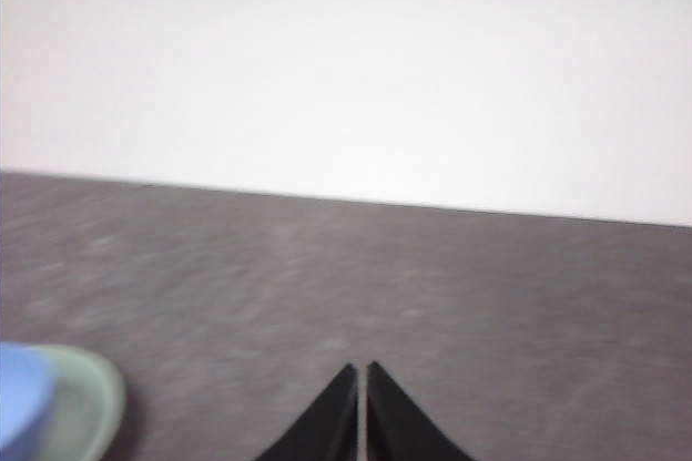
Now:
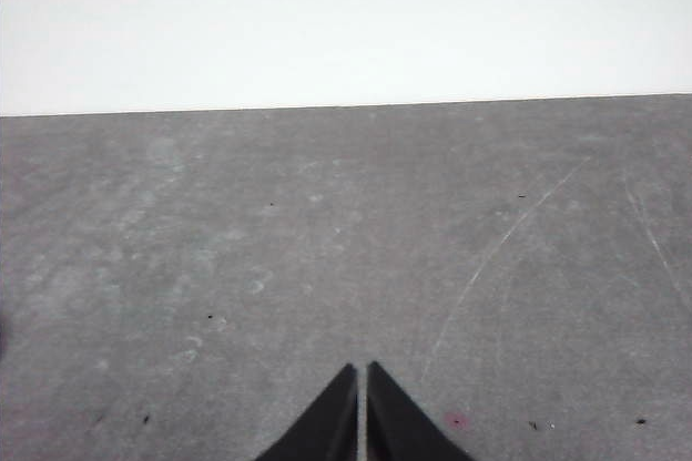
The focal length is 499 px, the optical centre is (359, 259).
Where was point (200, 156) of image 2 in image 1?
[316, 248]
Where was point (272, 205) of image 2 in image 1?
[376, 313]
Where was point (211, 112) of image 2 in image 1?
[327, 199]
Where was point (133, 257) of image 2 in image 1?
[258, 351]
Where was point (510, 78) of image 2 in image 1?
[613, 201]
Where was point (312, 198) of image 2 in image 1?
[411, 311]
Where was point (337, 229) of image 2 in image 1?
[433, 350]
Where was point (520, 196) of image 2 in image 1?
[611, 341]
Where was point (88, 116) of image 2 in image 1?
[223, 190]
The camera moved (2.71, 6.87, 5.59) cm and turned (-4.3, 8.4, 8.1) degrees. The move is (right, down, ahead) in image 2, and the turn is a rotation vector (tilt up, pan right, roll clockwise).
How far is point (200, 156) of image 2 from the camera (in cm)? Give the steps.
In image 1: (316, 248)
Lens distortion: small
With the camera's turn undone = (316, 248) rotated by (4.3, -8.4, -8.1) degrees = (237, 221)
Shift in y = 221 − 156 = 65 px
Pixels from centre = 221 − 259 = -38 px
Depth = (focal length × move down − pixels from centre × move ahead) ÷ shift = (499 × 6.87 − (-38) × 5.59) ÷ 65 = (3428.13 − (-212.42)) ÷ 65 = 3640.55 ÷ 65 = 56.0 cm
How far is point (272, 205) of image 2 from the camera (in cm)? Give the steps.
In image 1: (376, 313)
Lens distortion: small
With the camera's turn undone = (376, 313) rotated by (4.3, -8.4, -8.1) degrees = (308, 278)
Shift in y = 278 − 205 = 73 px
Pixels from centre = 278 − 259 = 19 px
Depth = (focal length × move down − pixels from centre × move ahead) ÷ shift = (499 × 6.87 − 19 × 5.59) ÷ 73 = (3428.13 − 106.21) ÷ 73 = 3321.92 ÷ 73 = 45.5 cm
